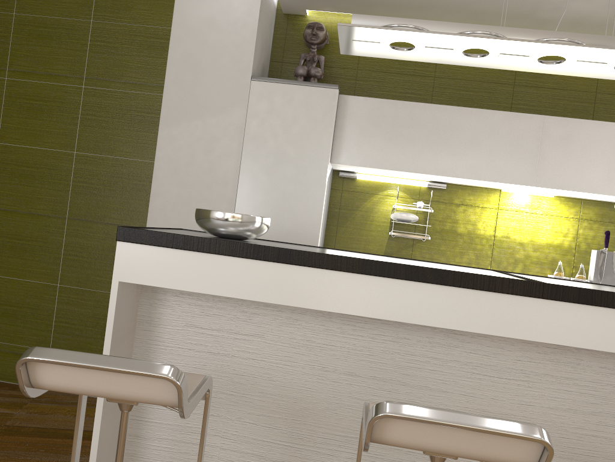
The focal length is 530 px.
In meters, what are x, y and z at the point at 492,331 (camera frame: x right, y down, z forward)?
(0.61, 0.33, 1.77)

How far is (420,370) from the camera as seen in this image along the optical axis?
199 cm

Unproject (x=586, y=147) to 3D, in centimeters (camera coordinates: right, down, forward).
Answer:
(166, -49, 316)

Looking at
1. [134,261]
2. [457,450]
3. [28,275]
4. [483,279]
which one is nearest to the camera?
[457,450]

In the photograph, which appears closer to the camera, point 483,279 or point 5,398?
point 483,279

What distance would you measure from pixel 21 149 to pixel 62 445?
1843 mm

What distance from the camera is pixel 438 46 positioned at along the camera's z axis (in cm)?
209

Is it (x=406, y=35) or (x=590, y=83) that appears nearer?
(x=406, y=35)

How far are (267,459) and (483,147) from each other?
219 cm

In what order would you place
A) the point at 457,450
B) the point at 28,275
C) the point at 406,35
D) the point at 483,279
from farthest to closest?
the point at 28,275 > the point at 406,35 > the point at 483,279 > the point at 457,450

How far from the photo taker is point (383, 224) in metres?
3.61

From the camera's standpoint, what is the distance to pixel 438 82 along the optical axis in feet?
11.7

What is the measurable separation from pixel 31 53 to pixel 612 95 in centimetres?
374

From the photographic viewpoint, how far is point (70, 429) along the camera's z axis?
2.81 m

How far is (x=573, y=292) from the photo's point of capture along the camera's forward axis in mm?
1740

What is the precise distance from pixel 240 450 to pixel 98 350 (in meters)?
1.63

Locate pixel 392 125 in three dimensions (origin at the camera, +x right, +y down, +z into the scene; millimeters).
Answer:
(523, -648, 3277)

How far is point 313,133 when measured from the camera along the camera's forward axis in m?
3.19

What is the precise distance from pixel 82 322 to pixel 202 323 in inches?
63.2

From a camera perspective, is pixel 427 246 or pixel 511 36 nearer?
pixel 511 36

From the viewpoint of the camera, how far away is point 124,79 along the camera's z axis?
3311mm

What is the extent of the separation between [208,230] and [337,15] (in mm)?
2216

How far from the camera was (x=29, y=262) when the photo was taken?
3.37 meters
